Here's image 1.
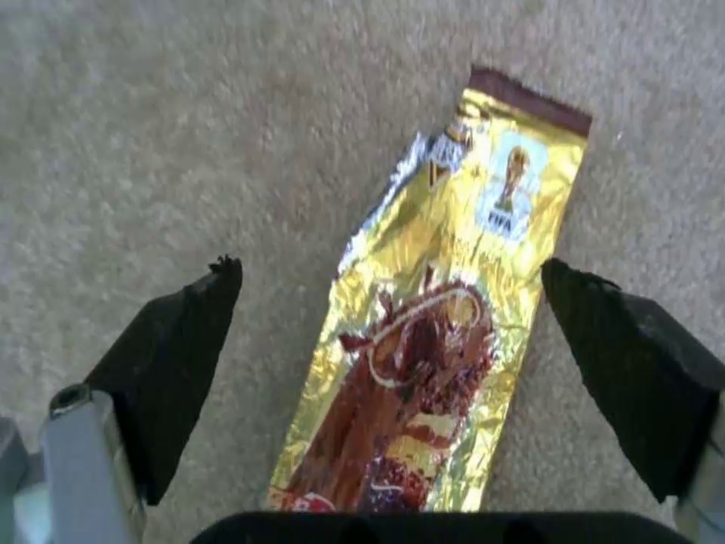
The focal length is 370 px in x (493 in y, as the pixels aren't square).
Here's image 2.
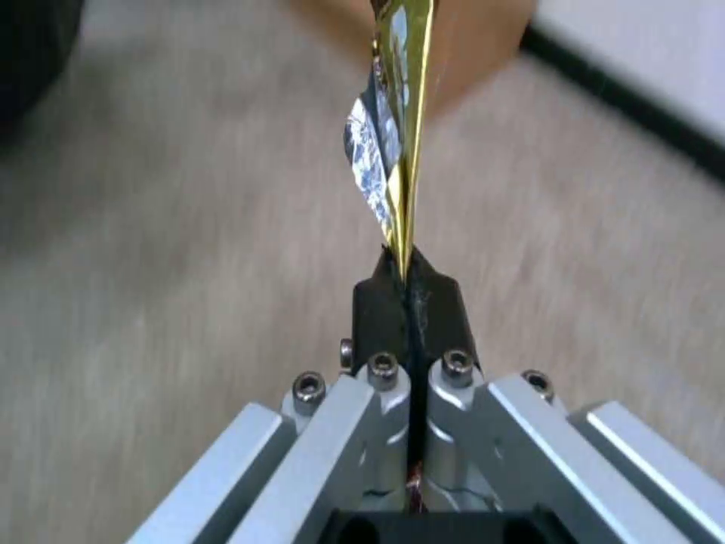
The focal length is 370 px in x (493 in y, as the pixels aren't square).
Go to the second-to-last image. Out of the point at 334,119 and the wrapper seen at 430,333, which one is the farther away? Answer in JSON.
{"value": "point at 334,119"}
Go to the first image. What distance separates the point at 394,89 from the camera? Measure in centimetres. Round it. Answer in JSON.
{"value_cm": 16}
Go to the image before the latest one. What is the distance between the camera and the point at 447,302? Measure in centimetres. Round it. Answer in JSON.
{"value_cm": 13}
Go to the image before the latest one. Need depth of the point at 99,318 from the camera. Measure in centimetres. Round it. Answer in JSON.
{"value_cm": 14}
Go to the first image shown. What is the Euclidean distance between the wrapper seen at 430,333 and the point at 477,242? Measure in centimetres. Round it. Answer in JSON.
{"value_cm": 3}
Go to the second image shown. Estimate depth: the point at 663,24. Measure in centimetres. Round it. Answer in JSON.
{"value_cm": 52}
